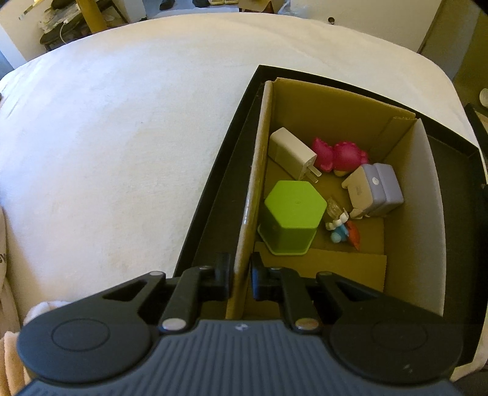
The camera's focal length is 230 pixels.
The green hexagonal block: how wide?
Maybe 0.041 m.
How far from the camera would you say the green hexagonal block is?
The camera is 0.161 m from the green hexagonal block.
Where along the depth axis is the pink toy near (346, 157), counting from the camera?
0.191 m.
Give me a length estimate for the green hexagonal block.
Estimated 0.063 m.
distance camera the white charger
I'd say 0.196 m.
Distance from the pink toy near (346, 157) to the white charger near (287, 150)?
They're about 0.057 m apart.
